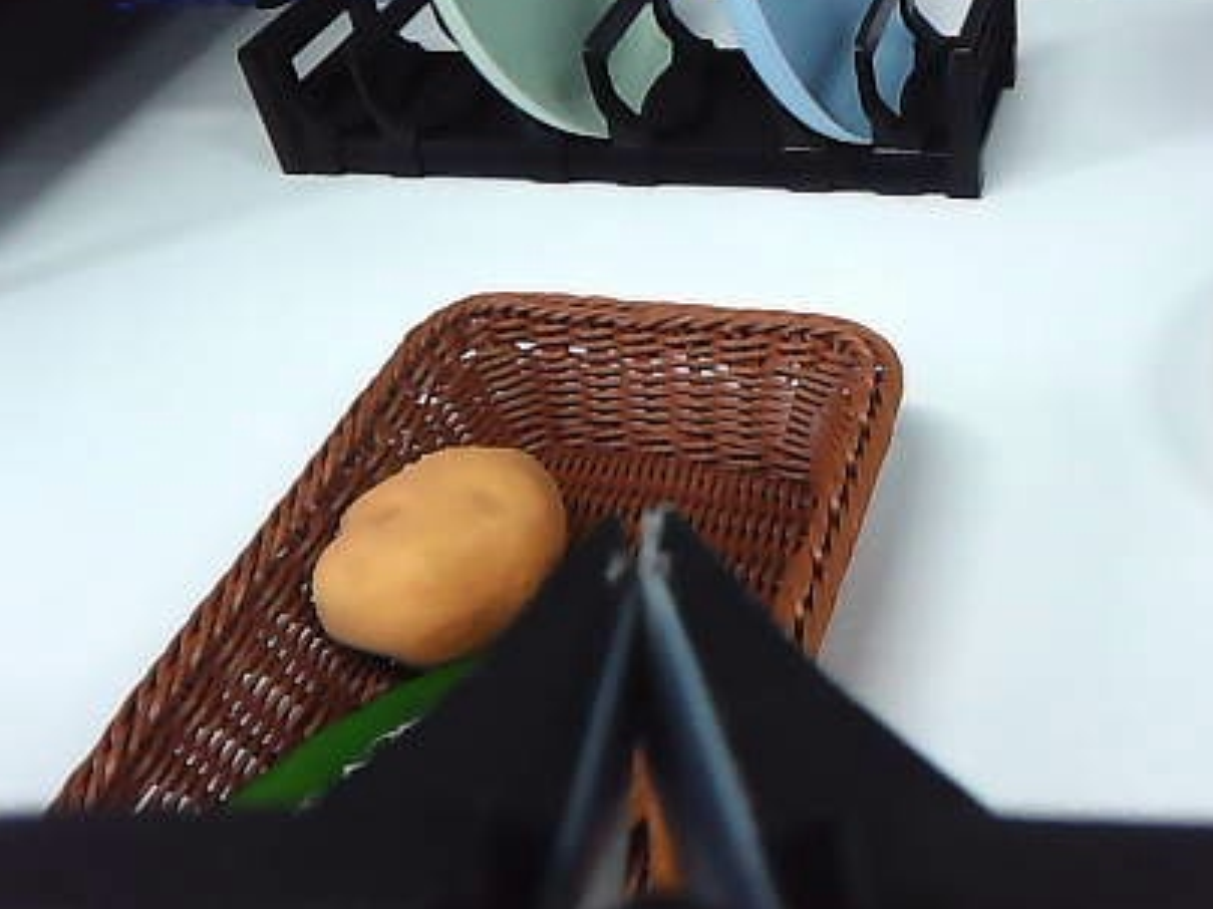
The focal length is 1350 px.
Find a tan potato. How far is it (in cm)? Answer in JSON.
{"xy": [440, 555], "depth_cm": 41.4}
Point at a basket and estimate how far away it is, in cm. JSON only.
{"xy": [747, 419], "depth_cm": 49.4}
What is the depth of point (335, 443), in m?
0.474
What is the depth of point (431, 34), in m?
0.843
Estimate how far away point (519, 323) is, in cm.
51.7
